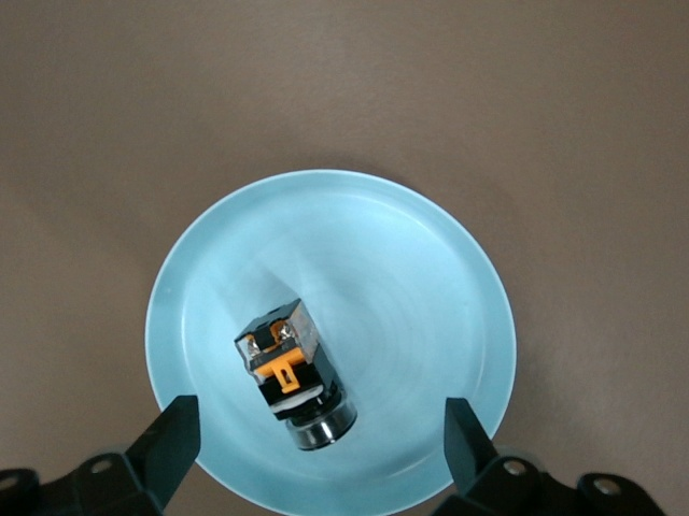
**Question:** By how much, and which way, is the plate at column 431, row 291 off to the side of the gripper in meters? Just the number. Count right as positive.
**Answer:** 0.053

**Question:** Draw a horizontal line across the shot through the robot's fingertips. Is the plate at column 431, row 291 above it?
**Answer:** yes

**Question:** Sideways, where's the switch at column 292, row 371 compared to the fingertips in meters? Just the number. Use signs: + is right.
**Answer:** -0.016

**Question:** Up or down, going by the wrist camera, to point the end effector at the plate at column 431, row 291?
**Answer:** up

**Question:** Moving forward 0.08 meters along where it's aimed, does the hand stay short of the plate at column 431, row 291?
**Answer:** no

